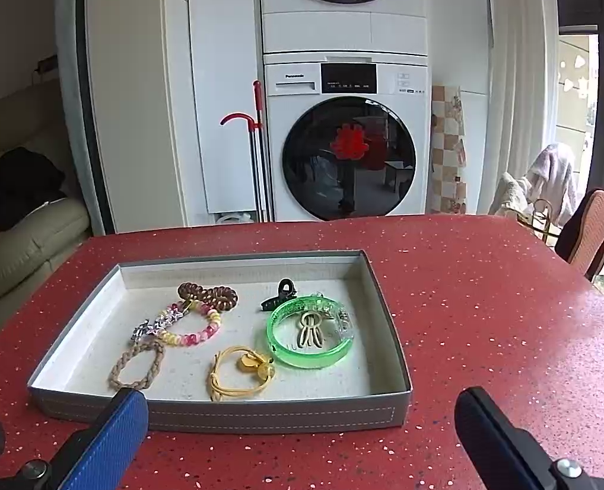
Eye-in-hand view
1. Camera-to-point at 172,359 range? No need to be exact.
The camera sees the point at 172,359 at a depth of 29cm.
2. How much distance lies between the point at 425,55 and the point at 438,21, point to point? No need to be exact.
A straight line from the point at 425,55 to the point at 438,21 would be 27cm long.
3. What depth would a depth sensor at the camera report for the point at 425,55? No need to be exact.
Judging by eye, the point at 425,55 is 115cm from the camera.
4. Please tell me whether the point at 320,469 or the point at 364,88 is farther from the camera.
Looking at the point at 320,469 and the point at 364,88, the one further back is the point at 364,88.
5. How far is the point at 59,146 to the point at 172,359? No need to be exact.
Taking depth into account, the point at 59,146 and the point at 172,359 are 139cm apart.
